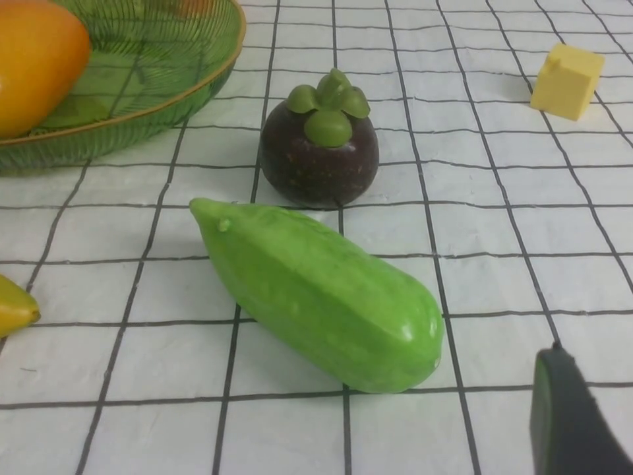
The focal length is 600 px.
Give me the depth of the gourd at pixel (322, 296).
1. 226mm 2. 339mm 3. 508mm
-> 1. 226mm
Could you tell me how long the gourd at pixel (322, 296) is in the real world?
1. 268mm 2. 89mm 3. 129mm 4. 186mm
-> 3. 129mm
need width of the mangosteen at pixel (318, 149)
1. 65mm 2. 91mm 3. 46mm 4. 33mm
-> 1. 65mm
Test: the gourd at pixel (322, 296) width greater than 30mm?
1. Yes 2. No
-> 1. Yes
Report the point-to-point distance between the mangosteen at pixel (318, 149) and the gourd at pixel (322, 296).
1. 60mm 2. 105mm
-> 2. 105mm
